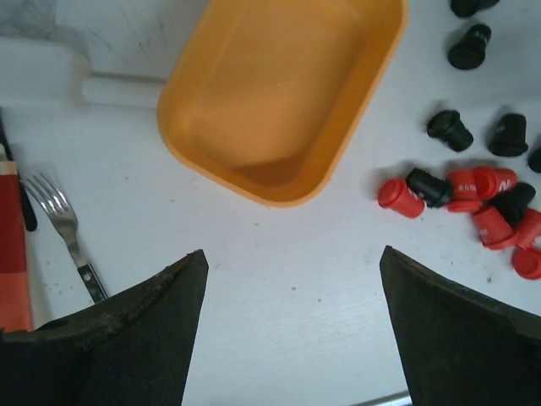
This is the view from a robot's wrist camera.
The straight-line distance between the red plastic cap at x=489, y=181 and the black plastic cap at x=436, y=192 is 0.060 m.
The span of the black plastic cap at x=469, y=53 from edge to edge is 0.032 m.
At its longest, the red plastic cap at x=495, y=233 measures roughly 0.048 m.
